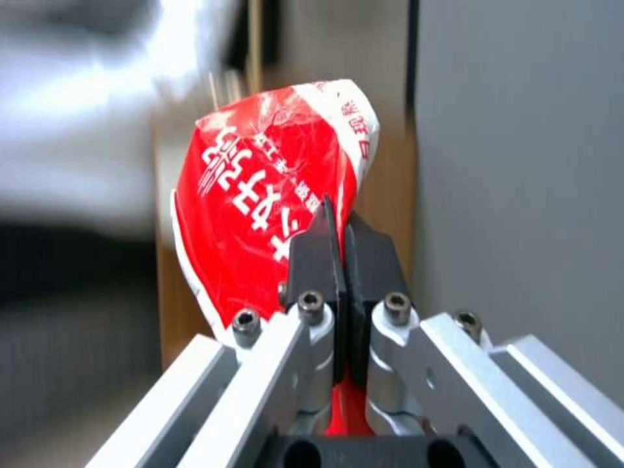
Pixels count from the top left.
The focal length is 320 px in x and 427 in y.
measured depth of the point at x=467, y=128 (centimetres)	54.4
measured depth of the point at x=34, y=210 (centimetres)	48.9
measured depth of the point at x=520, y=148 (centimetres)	49.2
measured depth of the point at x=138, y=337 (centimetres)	64.2
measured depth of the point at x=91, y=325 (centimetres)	57.5
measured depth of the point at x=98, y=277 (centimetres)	58.0
